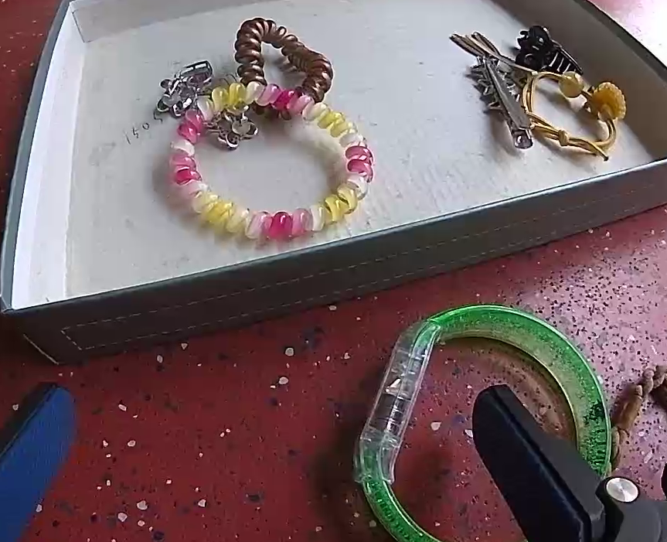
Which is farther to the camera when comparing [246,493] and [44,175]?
[44,175]

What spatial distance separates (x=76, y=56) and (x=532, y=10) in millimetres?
278

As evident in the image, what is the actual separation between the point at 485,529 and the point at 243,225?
11.8cm

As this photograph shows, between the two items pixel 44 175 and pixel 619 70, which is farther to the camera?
pixel 619 70

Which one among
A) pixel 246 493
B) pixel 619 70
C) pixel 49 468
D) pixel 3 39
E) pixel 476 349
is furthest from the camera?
pixel 3 39

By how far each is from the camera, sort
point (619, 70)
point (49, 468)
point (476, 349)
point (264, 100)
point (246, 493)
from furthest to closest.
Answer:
1. point (619, 70)
2. point (264, 100)
3. point (476, 349)
4. point (246, 493)
5. point (49, 468)

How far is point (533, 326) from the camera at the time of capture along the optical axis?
0.131 metres

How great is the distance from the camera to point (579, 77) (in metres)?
0.199

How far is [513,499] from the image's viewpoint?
8.9cm

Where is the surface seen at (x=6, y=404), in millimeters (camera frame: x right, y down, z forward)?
(-102, 44, 121)

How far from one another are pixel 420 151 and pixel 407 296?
6.3cm

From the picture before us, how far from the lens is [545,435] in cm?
8.9

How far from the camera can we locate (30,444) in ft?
0.265

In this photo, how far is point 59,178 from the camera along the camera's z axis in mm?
159

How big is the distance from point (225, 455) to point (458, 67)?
0.199 metres

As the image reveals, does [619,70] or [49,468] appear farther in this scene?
[619,70]

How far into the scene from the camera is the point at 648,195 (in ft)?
0.527

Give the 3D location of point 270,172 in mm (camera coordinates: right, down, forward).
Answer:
(-23, -36, 170)

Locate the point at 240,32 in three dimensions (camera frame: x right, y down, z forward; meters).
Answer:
(-0.038, -0.102, 0.183)

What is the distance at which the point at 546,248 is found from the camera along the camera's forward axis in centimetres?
16.3

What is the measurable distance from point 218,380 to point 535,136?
0.162m

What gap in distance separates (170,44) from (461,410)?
22.0 centimetres

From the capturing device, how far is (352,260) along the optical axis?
0.124 metres
